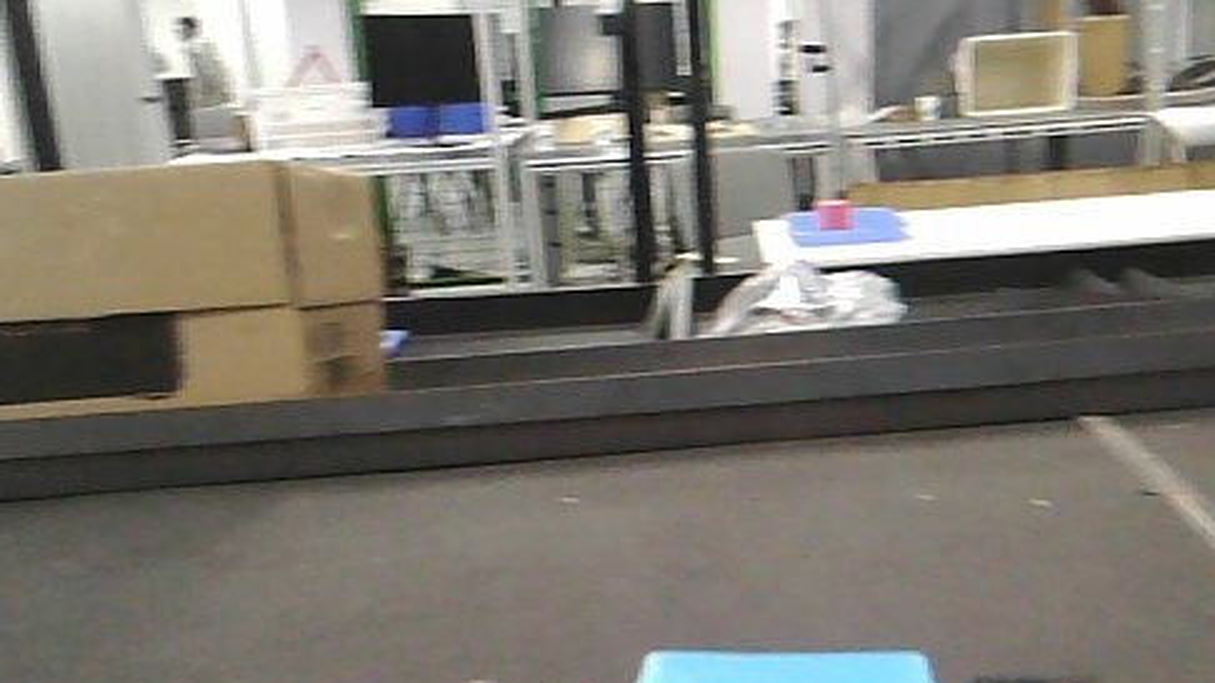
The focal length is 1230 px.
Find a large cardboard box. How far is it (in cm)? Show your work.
Pixel: (171, 283)
Opposite edges: (171, 168), (185, 403)
Span in pixels = sqrt((185 - 171)**2 + (403 - 168)**2) = 235 px
Physical span ~ 20.2 cm
Distance = focal length * physical span / span in pixels = 1230 * 20.2 / 235 = 105.7 cm
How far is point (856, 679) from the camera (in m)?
0.109
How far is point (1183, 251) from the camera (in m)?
2.010
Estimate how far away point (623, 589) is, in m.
0.880
